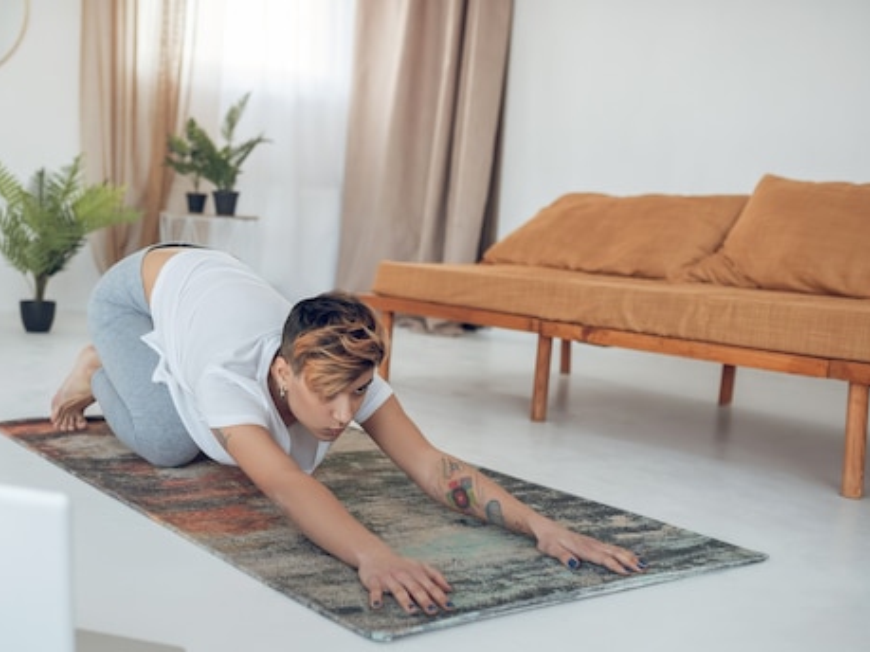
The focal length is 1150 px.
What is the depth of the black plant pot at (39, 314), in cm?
474.6
